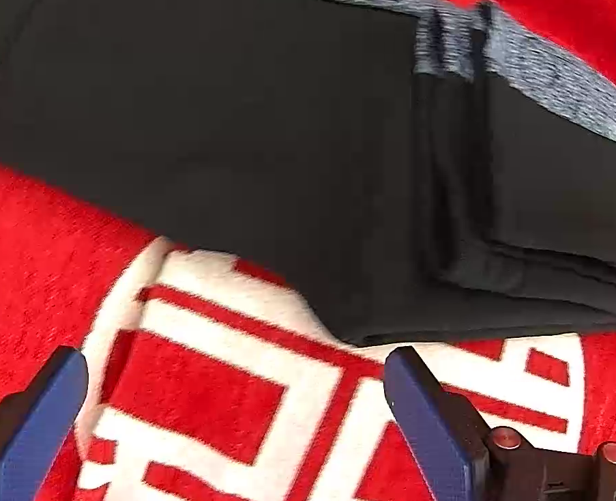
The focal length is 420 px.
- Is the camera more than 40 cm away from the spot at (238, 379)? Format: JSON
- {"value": false}
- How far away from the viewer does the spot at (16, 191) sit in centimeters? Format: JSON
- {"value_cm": 16.9}
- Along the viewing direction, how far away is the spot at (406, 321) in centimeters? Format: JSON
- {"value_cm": 17.9}
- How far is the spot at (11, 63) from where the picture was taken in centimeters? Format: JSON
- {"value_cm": 16.3}
